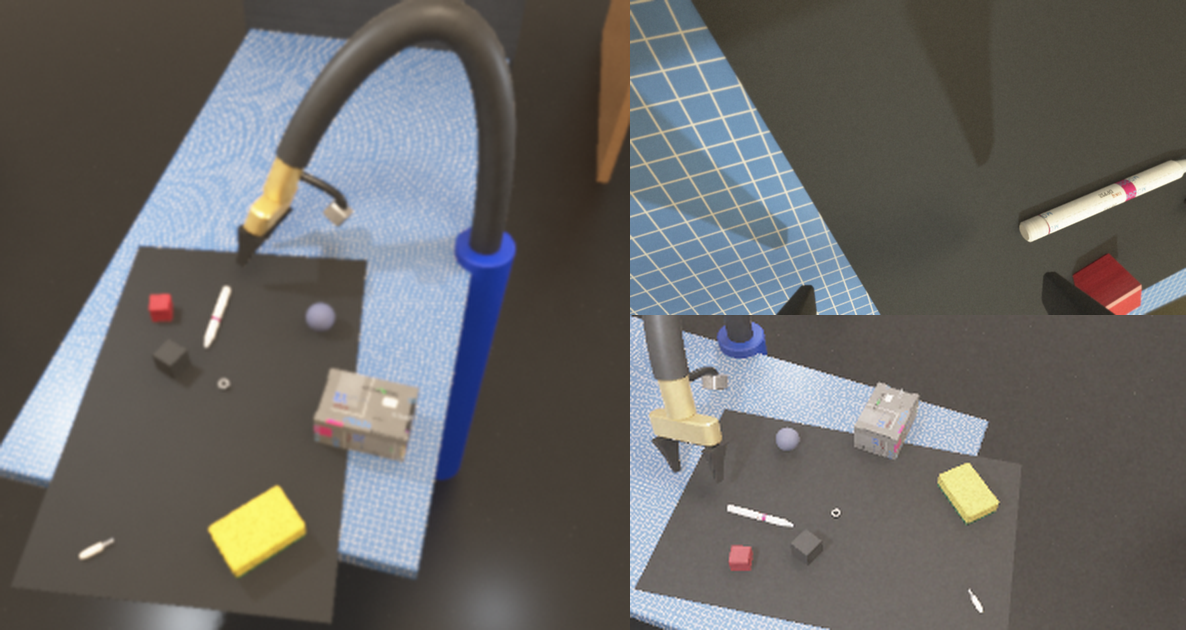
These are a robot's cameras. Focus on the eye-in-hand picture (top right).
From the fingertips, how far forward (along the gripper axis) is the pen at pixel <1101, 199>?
The approach-axis offset between the TCP and the pen at pixel <1101, 199> is 5.1 cm.

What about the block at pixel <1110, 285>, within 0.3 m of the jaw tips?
yes

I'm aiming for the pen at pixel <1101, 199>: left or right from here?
Relative to the end effector, the pen at pixel <1101, 199> falls on the right.

